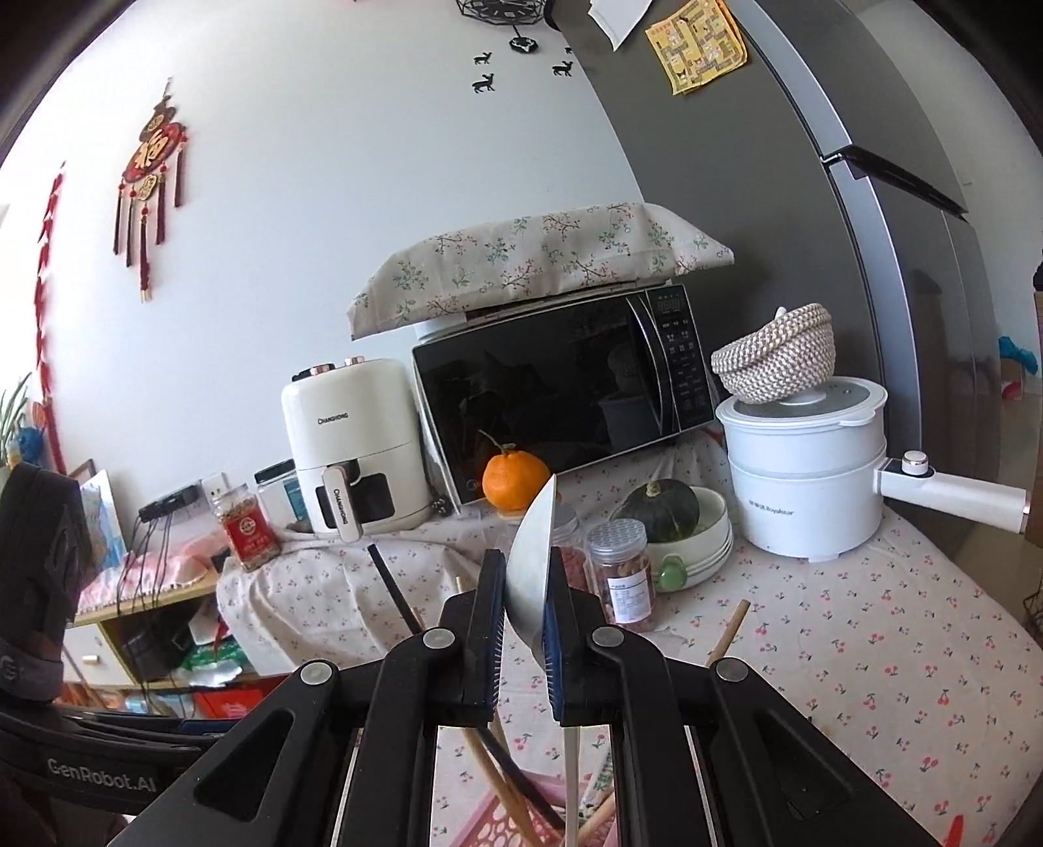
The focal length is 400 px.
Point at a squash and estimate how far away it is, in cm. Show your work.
Pixel: (515, 474)
Edges: (490, 503), (518, 450)
Size in the image = sqrt((518 - 490)**2 + (503 - 450)**2) = 60 px
Physical size ~ 7.2 cm
Distance from the camera = focal length * physical size / size in the image = 400 * 7.2 / 60 = 48.0 cm
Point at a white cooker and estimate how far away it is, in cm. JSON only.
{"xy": [813, 472], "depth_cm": 34.2}
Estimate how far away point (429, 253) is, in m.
0.49
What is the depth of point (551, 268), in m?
0.53
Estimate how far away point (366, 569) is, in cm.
57.8
